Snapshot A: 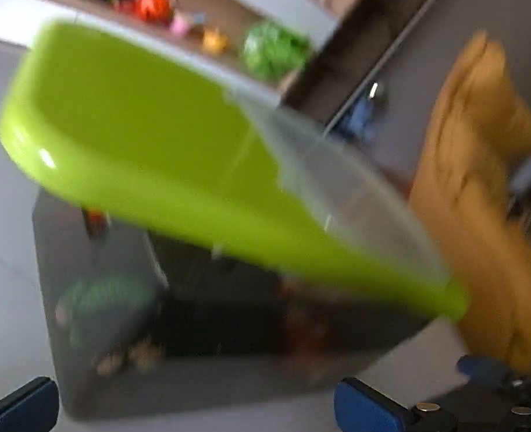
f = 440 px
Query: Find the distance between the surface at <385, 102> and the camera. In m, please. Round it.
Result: 2.7 m
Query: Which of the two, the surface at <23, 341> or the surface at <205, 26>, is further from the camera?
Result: the surface at <205, 26>
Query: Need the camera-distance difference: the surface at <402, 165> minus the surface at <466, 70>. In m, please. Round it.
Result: 2.2 m
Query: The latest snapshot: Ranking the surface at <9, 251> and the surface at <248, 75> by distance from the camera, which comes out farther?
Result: the surface at <248, 75>
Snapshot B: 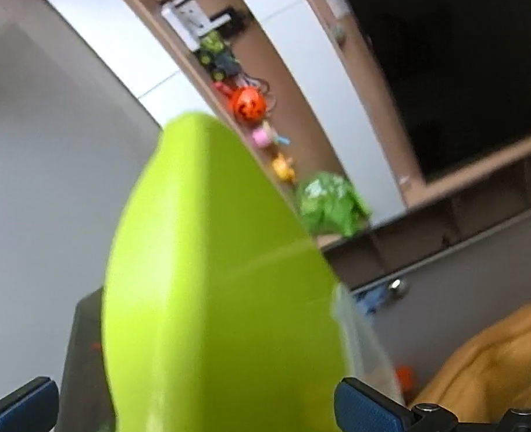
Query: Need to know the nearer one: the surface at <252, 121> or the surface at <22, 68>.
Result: the surface at <22, 68>
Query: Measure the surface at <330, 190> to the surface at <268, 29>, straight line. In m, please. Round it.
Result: 0.8 m
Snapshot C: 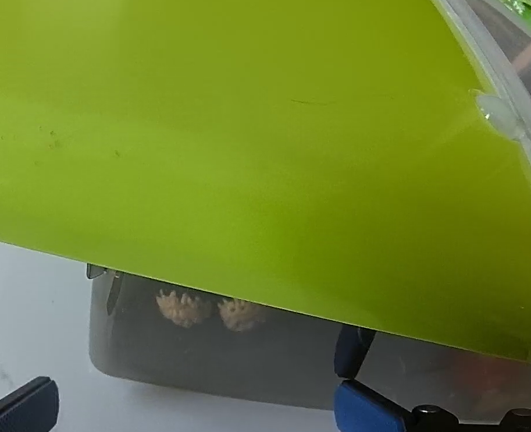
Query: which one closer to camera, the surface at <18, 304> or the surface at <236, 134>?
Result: the surface at <236, 134>
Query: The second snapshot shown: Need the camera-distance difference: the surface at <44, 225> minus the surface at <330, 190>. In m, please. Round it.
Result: -1.7 m
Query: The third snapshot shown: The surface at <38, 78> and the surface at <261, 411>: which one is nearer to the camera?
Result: the surface at <38, 78>
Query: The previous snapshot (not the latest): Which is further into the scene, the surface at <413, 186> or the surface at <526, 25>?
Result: the surface at <413, 186>
